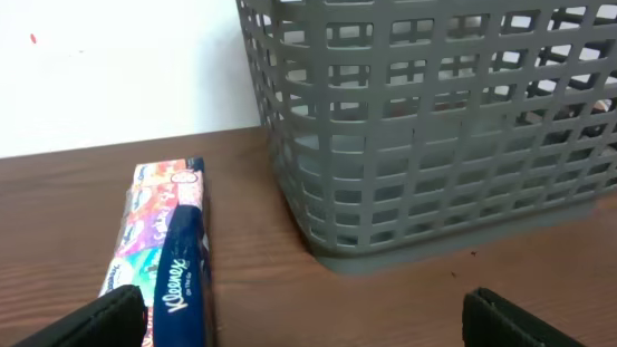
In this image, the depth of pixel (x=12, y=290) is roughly 32.2 centimetres.
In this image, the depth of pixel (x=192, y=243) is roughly 28.9 centimetres.
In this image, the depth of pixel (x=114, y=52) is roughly 52.6 centimetres.
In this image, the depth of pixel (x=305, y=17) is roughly 19.0 centimetres.
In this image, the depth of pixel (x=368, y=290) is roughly 31.4 centimetres.
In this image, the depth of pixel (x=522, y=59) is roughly 23.5 centimetres.
